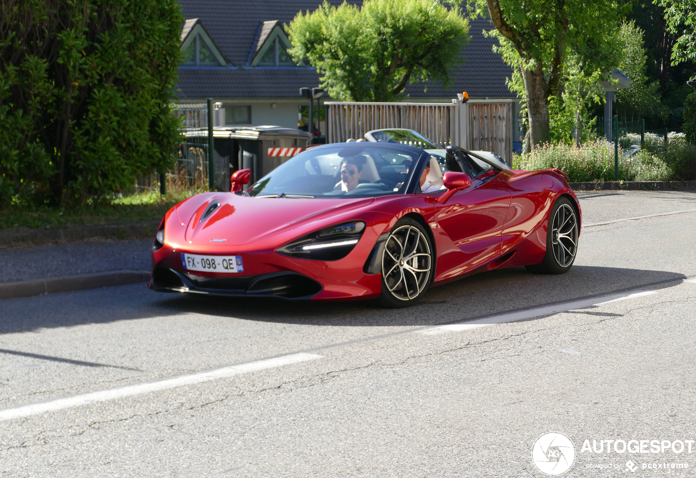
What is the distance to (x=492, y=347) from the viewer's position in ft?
17.9

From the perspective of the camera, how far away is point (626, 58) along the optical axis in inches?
2028

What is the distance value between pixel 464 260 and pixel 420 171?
2.68 ft

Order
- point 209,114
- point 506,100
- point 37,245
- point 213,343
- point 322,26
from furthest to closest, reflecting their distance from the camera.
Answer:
1. point 322,26
2. point 506,100
3. point 209,114
4. point 37,245
5. point 213,343

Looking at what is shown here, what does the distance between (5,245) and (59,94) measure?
2486 mm

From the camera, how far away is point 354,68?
3269cm

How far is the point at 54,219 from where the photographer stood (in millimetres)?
10484

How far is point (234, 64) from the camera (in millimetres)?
35875

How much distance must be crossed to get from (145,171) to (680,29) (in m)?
58.0

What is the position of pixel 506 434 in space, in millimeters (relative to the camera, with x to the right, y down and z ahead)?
(707, 870, 3896)

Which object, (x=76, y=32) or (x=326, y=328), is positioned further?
(x=76, y=32)

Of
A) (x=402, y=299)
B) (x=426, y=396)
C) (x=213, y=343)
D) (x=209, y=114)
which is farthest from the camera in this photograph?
(x=209, y=114)

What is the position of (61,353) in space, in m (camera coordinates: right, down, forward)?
(-1.74, 0.70, 5.32)

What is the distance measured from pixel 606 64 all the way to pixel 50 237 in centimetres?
1693

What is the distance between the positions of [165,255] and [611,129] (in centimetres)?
2111

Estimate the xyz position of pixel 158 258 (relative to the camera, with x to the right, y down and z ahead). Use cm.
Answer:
(-144, 15, 667)

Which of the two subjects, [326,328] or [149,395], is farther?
[326,328]

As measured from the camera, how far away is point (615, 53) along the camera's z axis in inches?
894

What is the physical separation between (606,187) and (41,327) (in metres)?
15.5

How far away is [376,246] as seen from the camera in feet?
20.9

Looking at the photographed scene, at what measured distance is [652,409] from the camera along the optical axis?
4.23 meters

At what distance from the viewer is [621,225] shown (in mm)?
12719

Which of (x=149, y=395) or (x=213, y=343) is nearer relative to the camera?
(x=149, y=395)
